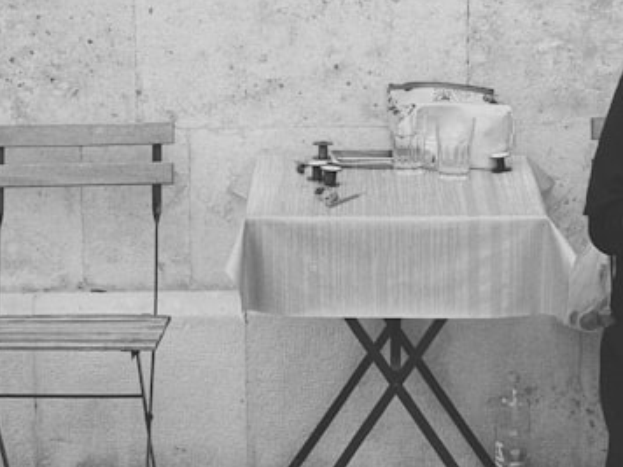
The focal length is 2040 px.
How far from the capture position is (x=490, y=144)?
5.44 meters

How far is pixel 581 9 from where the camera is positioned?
5.69 metres

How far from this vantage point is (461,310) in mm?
4966

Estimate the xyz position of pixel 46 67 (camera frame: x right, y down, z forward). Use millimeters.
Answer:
(-746, -468, 5757)

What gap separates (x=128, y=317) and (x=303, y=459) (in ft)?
2.13

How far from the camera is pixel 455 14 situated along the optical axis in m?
5.70

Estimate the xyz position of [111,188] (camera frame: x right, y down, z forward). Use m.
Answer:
(-0.57, -0.13, 5.84)

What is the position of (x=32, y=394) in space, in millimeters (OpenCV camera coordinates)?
(-776, 448, 5697)

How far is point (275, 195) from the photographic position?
5.20m

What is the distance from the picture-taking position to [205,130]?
5776 millimetres

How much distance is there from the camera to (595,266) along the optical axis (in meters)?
5.48

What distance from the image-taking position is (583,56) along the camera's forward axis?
571 centimetres

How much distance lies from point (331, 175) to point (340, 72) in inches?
23.7

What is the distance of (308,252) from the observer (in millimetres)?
4938

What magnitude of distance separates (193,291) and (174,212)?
0.78 ft

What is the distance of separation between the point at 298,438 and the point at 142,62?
1156mm
